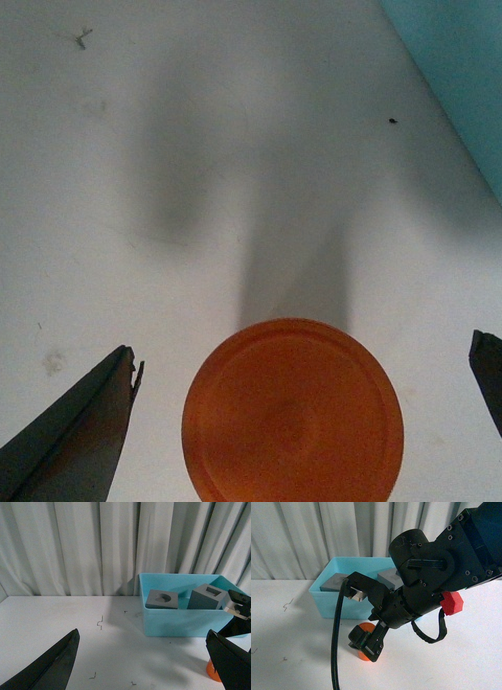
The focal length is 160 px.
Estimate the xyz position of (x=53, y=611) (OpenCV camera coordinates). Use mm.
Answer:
(-255, 47, 552)

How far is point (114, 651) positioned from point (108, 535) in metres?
0.350

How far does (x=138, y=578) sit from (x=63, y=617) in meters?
0.303

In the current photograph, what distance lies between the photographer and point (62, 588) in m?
0.625

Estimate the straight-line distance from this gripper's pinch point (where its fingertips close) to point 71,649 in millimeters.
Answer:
42

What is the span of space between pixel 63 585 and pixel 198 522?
53.1 cm

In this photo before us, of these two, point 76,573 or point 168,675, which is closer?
point 168,675

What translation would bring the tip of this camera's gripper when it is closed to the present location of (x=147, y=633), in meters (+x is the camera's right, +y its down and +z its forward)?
(0.055, 0.080, 0.345)

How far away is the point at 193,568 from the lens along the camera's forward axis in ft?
1.982

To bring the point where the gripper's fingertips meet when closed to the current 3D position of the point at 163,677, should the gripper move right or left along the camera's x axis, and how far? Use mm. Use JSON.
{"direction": "right", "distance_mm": 77}

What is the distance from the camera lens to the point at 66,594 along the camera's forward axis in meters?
0.649

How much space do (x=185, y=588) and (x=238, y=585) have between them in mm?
229

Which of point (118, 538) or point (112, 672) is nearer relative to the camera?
point (112, 672)

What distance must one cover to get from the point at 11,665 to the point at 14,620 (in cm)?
18.9

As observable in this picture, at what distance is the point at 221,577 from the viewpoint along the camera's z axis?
585 mm

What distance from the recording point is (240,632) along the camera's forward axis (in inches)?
11.32

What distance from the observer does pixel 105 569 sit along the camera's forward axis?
1.870ft

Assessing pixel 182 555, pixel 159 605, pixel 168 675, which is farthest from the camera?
pixel 182 555

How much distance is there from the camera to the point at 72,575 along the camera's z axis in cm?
58.5

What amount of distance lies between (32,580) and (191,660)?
0.607 metres

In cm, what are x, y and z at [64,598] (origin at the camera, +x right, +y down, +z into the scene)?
(-24.4, 0.0, 62.8)

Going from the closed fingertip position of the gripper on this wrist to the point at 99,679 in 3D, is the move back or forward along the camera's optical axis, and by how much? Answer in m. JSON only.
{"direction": "forward", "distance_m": 0.242}

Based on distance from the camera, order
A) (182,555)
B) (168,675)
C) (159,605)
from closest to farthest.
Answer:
(168,675), (159,605), (182,555)

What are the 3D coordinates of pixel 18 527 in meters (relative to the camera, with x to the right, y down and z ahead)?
(-0.328, -0.218, 0.475)

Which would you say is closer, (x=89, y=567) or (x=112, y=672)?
(x=112, y=672)

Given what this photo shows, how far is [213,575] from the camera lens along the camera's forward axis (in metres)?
0.592

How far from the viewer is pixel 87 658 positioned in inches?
15.32
